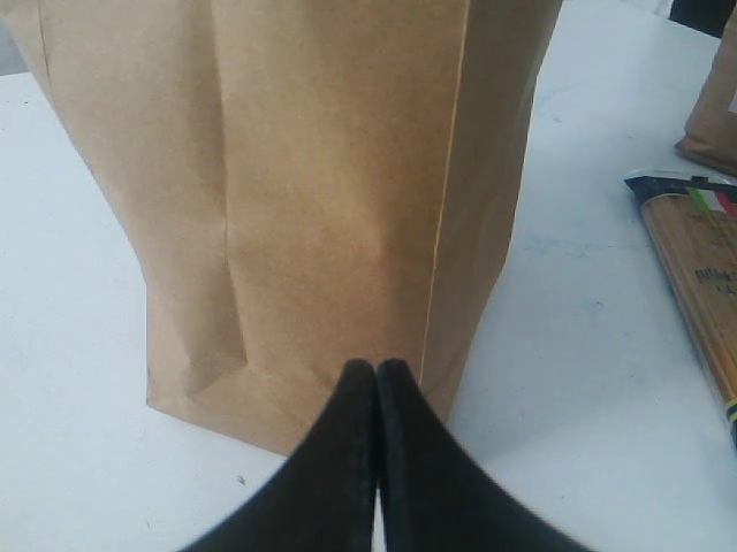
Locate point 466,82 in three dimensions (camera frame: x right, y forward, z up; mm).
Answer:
(28, 161, 48)

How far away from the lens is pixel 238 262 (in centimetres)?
22.3

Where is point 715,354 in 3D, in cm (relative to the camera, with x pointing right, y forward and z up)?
(20.1, 33.0, -6.0)

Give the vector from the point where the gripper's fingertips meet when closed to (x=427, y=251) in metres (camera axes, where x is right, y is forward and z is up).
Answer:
(0.018, 0.065, 0.032)

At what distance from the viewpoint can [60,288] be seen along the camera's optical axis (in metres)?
0.37

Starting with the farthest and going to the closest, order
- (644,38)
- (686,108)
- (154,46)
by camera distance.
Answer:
(644,38), (686,108), (154,46)

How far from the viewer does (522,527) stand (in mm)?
63

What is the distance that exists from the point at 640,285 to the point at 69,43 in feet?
1.21

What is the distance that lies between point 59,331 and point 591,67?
651 millimetres

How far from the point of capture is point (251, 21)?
179 mm

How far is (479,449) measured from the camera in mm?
286

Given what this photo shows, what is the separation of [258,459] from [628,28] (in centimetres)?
83.0

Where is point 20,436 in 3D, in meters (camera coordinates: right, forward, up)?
(-0.172, 0.284, -0.092)

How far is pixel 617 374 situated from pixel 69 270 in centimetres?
35.2

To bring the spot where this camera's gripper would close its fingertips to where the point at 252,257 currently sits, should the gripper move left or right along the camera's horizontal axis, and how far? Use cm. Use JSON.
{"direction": "left", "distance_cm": 4.6}

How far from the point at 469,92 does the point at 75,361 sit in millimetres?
273

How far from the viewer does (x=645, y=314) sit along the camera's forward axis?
1.233ft

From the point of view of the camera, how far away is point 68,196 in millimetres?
448

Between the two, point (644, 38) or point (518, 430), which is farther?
point (644, 38)

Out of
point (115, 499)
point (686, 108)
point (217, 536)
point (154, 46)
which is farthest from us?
point (686, 108)

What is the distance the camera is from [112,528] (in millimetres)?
249

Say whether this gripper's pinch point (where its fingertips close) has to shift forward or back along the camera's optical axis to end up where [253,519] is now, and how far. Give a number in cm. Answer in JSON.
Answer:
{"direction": "back", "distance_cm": 5.5}

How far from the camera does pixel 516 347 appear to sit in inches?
13.57

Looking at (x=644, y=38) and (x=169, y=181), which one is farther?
(x=644, y=38)

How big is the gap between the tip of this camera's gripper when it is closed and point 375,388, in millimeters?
20

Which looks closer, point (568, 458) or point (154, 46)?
point (154, 46)

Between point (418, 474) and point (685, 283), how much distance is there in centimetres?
36.9
